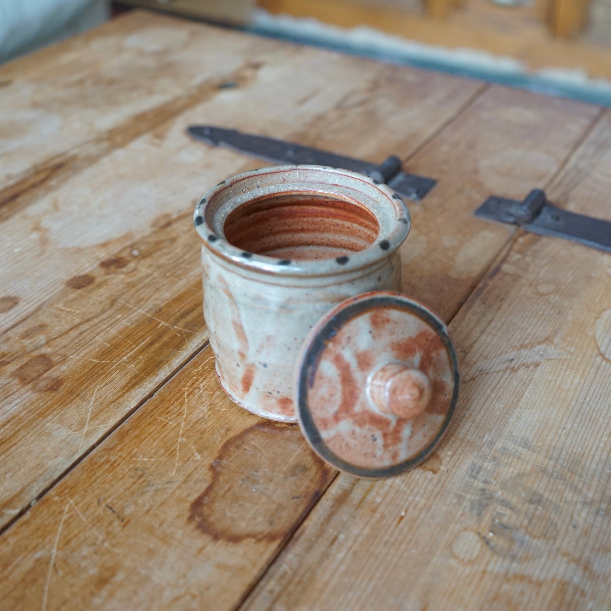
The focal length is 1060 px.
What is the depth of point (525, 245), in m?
0.640
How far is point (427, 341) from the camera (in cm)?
47.2
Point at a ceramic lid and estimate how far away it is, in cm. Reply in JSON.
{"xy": [376, 384], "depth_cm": 45.6}
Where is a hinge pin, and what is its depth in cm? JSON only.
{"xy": [530, 206], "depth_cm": 65.5}
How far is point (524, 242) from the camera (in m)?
0.643
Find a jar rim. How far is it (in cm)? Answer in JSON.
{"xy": [307, 181], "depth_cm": 52.6}
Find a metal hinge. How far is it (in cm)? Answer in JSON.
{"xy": [316, 158], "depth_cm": 71.8}
